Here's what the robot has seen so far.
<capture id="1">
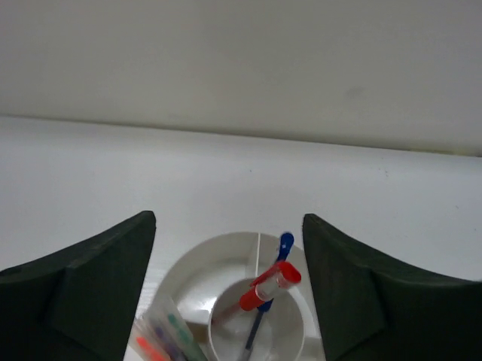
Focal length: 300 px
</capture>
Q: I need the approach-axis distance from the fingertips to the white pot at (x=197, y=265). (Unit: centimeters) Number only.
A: 1.9
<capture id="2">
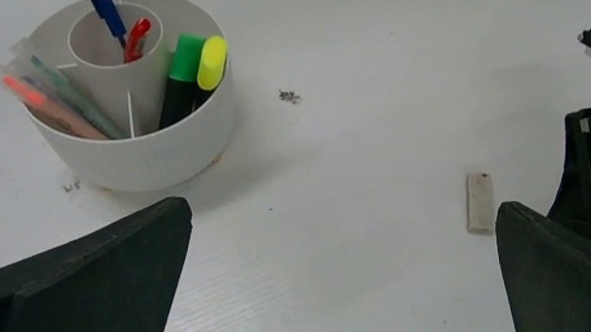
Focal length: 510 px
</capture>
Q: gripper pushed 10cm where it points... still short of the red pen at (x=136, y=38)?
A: yes
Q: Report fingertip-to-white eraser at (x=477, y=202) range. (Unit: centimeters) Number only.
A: 29.9
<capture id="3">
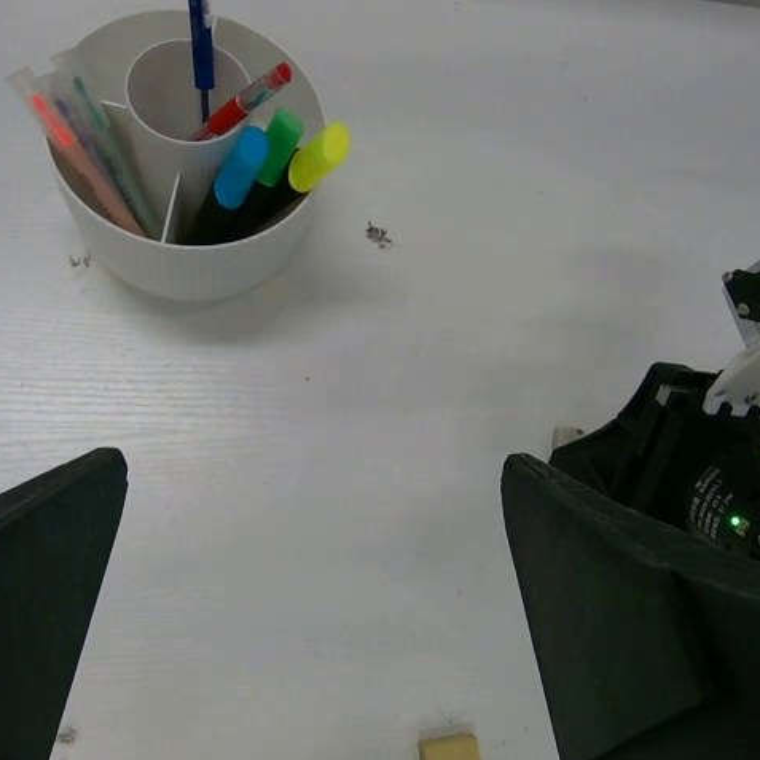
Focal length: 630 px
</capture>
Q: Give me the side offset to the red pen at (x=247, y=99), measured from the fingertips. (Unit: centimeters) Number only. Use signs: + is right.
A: -3.5
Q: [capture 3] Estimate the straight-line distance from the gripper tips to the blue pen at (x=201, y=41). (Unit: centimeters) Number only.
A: 24.9
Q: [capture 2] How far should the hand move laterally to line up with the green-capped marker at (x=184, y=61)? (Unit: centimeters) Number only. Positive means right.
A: -11.8
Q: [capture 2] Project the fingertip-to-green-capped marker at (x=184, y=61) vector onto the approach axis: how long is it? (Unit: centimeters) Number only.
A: 19.3
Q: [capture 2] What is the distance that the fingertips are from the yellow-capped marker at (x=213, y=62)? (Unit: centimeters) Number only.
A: 21.6
